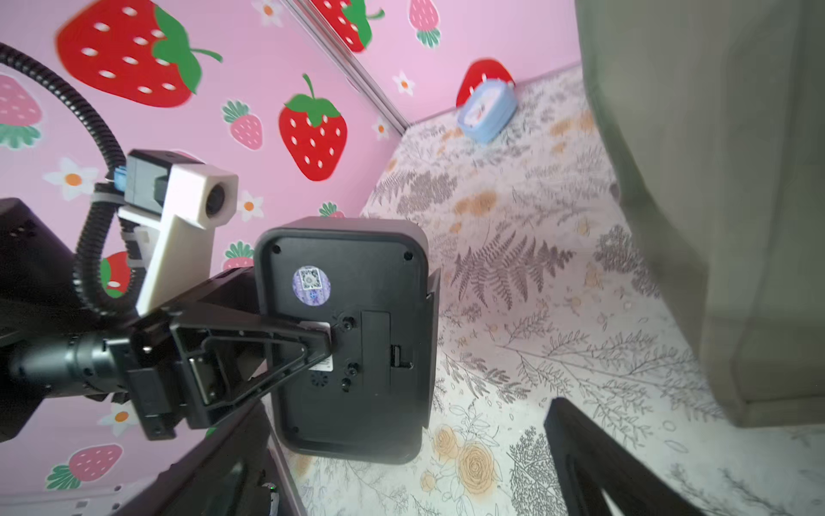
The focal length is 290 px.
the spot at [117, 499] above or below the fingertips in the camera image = below
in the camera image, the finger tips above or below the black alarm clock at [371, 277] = below
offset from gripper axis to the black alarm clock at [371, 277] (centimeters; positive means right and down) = [-2, -2]
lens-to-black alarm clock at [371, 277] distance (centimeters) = 14
